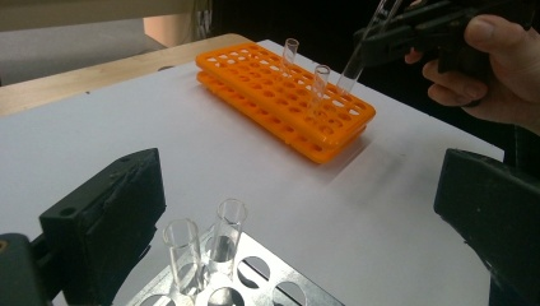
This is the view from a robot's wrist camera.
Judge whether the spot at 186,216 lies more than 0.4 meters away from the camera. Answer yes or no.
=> no
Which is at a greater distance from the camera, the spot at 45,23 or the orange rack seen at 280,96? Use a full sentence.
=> Between the spot at 45,23 and the orange rack seen at 280,96, the object deeper in the scene is the spot at 45,23.
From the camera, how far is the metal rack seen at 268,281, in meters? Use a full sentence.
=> The metal rack seen at 268,281 has a depth from the camera of 0.154 meters.
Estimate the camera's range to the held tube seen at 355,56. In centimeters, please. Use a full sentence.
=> The held tube seen at 355,56 has a depth from the camera of 24.0 centimeters.
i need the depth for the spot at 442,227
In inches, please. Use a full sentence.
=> The distance between the lens and the spot at 442,227 is 11.8 inches.
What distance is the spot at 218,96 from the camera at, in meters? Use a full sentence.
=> In this image, the depth of the spot at 218,96 is roughly 0.417 meters.
